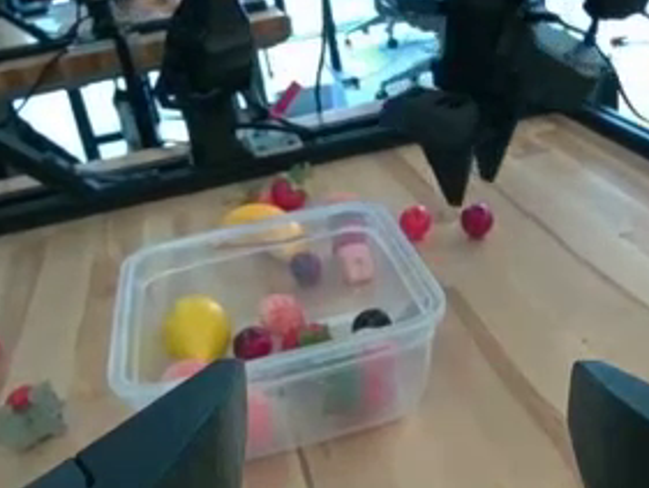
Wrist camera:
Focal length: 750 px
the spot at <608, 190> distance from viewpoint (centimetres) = 61.3
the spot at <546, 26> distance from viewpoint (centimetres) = 48.5
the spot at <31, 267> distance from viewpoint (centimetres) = 67.1
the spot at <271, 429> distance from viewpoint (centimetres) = 37.0
